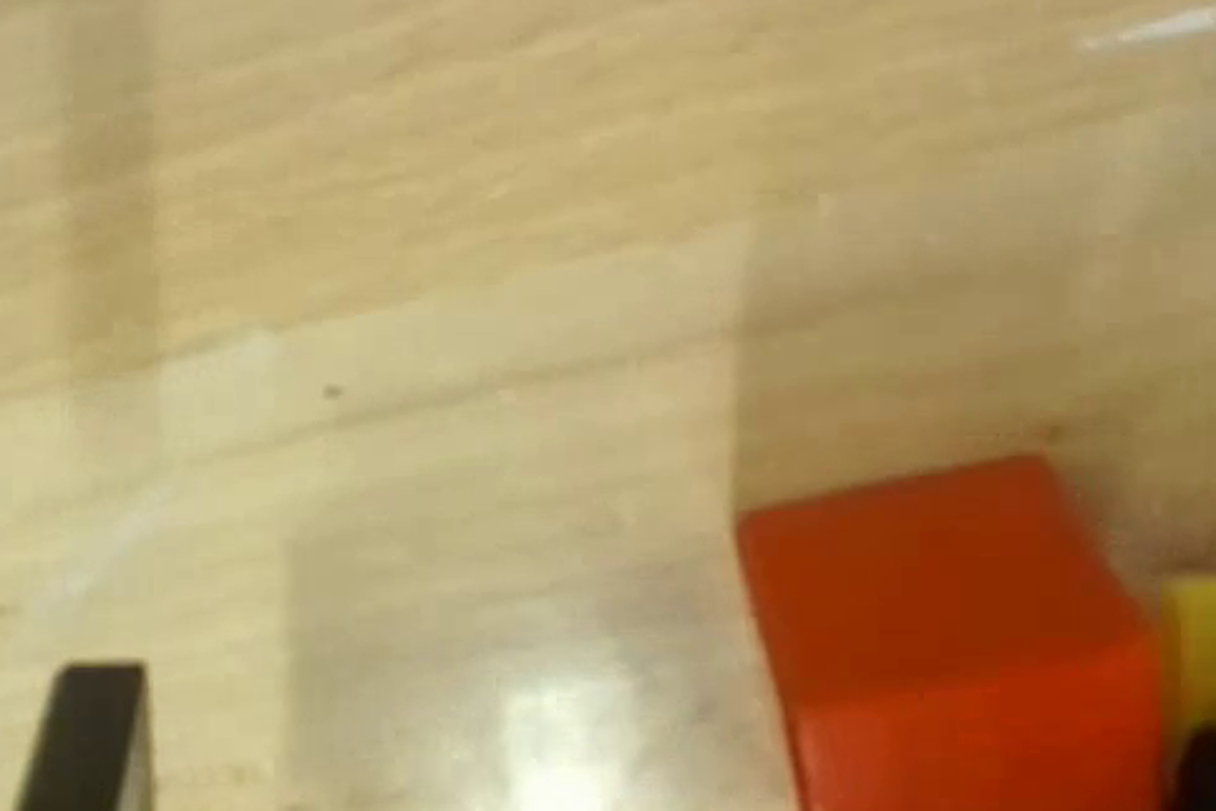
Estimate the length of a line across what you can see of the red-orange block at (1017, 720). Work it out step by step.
True size ≈ 2.8 cm
Opposite edges: (795, 770), (1166, 687)
Size in the image = √((1166 − 795)² + (770 − 687)²) = 380 px
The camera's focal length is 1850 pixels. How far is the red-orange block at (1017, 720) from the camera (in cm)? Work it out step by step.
Distance = focal length × true size / size in the image = 1850 × 2.8 / 380 = 13.6 cm
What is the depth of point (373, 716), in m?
0.181
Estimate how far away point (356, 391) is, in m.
0.164
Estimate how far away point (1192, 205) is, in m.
0.152
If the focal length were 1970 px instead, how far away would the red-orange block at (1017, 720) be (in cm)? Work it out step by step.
Distance = focal length × true size / size in the image = 1970 × 2.8 / 380 = 14.5 cm
